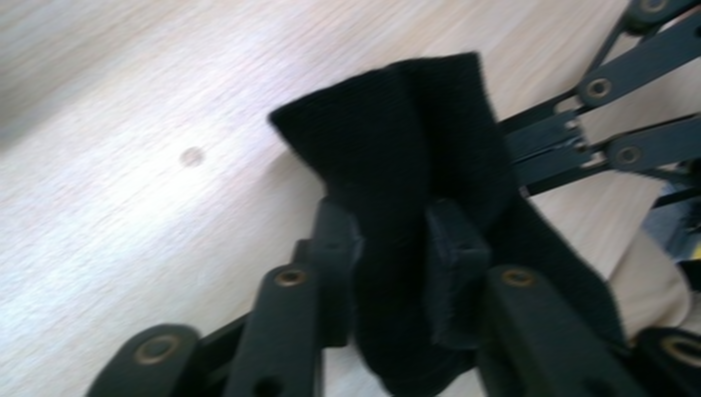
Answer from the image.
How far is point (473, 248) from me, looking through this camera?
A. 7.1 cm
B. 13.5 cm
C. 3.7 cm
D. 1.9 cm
A
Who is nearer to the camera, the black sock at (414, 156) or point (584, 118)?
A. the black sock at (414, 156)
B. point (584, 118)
A
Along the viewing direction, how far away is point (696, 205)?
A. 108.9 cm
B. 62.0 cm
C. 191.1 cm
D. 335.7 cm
A
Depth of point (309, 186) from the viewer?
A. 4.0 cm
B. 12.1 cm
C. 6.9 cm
B
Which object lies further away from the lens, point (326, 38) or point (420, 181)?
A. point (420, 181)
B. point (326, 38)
B
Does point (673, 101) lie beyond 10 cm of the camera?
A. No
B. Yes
B
